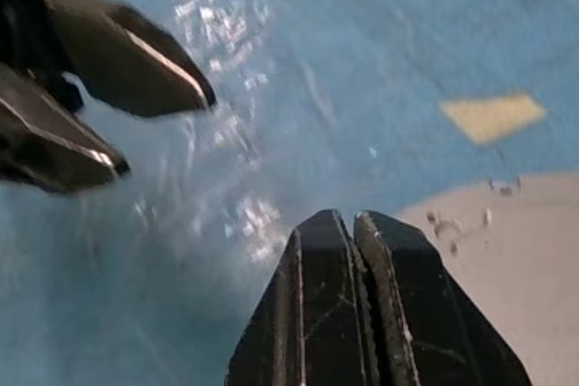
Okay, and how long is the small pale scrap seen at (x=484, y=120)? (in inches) 1.1
